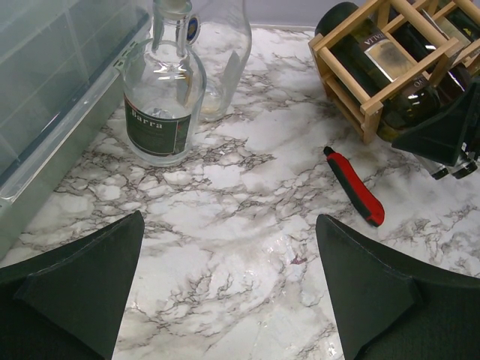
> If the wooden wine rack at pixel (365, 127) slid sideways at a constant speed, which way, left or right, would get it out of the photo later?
left
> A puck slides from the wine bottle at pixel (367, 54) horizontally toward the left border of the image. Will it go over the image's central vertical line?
yes
